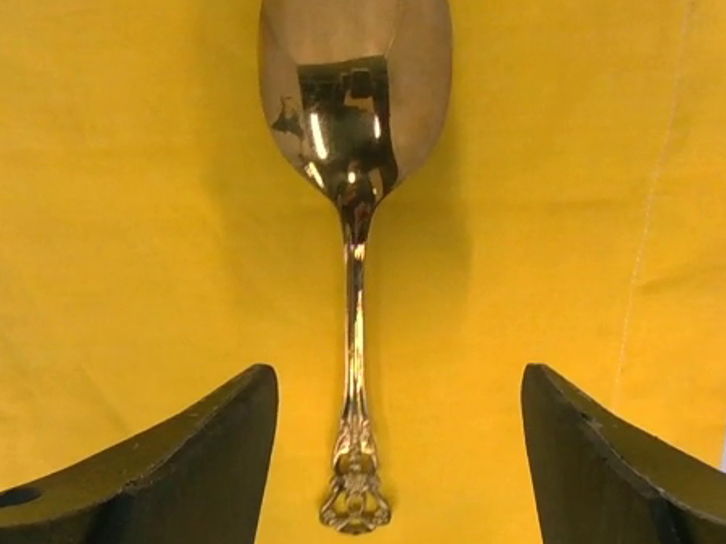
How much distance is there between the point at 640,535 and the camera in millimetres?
72

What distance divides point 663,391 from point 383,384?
94 mm

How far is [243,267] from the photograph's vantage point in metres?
0.17

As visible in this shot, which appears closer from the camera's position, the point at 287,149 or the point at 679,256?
the point at 287,149

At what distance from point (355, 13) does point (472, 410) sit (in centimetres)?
12.4

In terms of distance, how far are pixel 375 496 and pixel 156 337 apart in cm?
9.2

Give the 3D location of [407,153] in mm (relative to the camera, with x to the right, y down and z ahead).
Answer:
(11, -28, 150)

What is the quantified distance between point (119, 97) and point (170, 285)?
51mm

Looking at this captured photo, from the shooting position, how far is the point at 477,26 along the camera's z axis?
5.80 inches

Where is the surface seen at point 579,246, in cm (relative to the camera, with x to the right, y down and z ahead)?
(6.1, -0.7, 17.5)

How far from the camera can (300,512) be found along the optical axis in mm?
222

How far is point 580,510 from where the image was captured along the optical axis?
97mm

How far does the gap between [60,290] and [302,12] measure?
0.323 feet

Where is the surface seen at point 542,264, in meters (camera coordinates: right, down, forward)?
(0.051, -0.002, 0.178)

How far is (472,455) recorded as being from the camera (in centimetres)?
21.3

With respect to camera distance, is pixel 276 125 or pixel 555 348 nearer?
pixel 276 125

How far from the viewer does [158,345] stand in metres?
0.19

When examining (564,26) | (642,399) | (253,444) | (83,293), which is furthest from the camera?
(642,399)

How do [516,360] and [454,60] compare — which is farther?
[516,360]

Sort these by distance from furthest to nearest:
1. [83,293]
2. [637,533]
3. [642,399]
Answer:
[642,399]
[83,293]
[637,533]

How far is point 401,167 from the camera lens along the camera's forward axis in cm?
15.1

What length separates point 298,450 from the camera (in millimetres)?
208

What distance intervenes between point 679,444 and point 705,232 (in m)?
0.08
